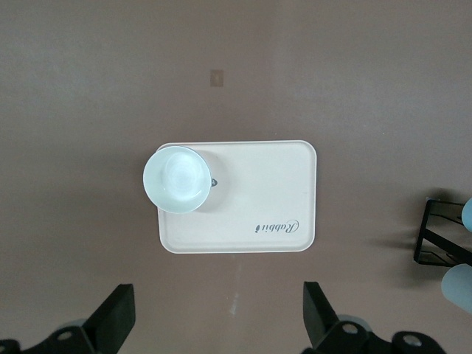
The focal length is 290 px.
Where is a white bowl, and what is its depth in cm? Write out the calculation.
Pixel: (178, 178)
Edge pixels: (143, 179), (211, 179)
Span in pixels = 211 − 143 = 68 px
Actual span ≈ 12.0 cm
Depth = focal length × actual span / span in pixels = 290 × 12.0 / 68 = 51.2 cm
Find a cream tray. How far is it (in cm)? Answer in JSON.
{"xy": [251, 214], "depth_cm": 56.5}
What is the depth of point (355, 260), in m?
0.580
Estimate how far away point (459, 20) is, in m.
0.496
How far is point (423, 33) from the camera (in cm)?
50.1
